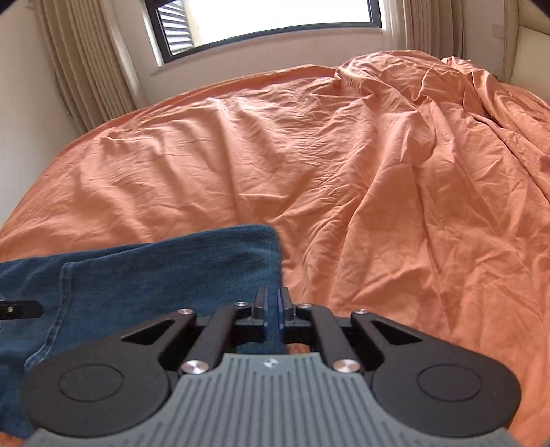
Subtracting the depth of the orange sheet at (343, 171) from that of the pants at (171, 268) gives -2.4 inches.
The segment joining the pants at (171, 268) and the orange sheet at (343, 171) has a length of 8.8 inches.
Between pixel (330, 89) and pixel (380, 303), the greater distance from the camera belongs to pixel (330, 89).
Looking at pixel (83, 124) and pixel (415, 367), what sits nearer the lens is pixel (415, 367).
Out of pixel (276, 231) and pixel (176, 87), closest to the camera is pixel (276, 231).
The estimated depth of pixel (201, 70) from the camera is 50.8 inches.
